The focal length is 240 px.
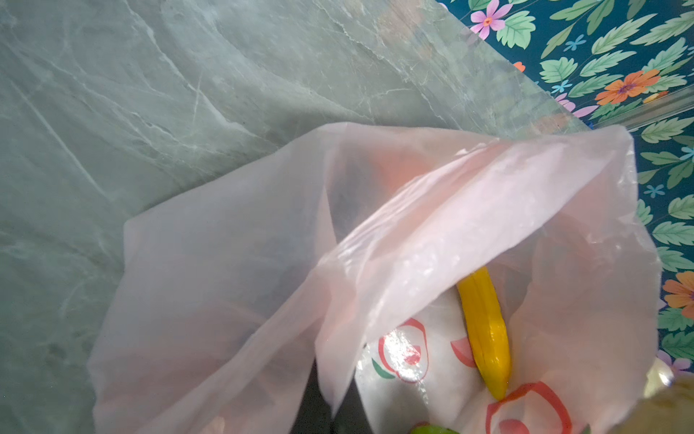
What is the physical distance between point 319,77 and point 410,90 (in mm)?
115

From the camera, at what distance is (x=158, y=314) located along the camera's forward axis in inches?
4.81

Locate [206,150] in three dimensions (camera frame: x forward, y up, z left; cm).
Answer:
(15.2, 4.0, 8.0)

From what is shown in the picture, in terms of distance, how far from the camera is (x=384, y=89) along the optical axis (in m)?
0.246

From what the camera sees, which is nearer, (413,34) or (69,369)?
(69,369)

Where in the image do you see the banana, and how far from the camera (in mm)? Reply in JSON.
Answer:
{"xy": [485, 330], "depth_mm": 211}

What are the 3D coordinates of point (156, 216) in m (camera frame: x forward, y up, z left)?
(0.132, 0.001, 0.097)

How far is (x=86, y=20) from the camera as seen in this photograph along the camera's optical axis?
13.7 centimetres

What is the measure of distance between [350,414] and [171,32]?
0.713 ft

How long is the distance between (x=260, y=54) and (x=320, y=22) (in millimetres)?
78

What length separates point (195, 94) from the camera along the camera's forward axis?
0.157 meters

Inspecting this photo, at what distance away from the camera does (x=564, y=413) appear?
17.4 centimetres

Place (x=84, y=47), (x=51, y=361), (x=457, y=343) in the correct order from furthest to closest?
(x=457, y=343) → (x=84, y=47) → (x=51, y=361)

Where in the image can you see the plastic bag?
[225, 281]

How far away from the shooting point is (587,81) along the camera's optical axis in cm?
49.1

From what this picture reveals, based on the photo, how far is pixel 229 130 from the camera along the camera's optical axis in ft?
0.531

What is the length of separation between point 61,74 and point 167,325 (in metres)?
0.135

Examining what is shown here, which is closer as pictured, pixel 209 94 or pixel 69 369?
pixel 69 369

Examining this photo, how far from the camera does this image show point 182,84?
154 millimetres
